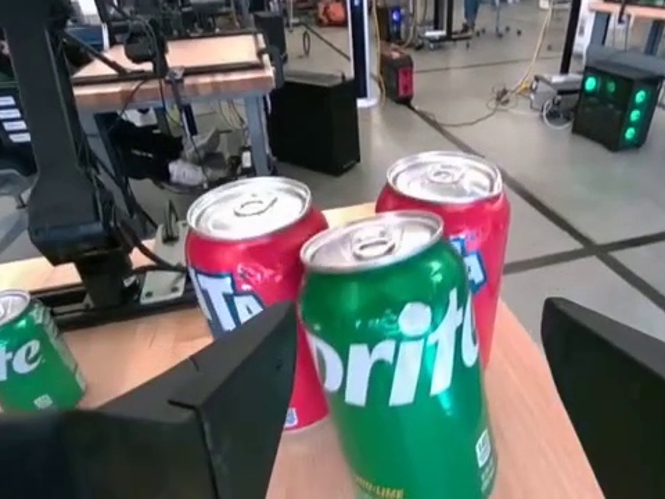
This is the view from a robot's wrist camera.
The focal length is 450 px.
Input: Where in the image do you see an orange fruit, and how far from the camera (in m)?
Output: not visible
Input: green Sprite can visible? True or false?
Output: true
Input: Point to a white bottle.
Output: not in the image
